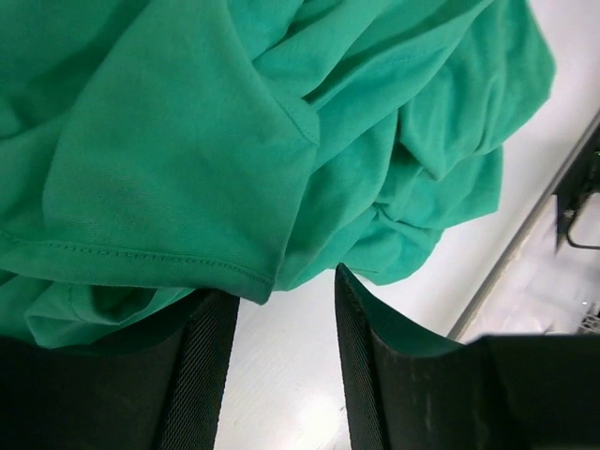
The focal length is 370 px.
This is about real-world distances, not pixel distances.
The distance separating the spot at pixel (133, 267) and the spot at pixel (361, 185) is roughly 95 millimetres.
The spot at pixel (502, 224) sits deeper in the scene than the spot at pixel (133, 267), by 292 millimetres.
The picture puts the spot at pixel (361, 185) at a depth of 155 millimetres.
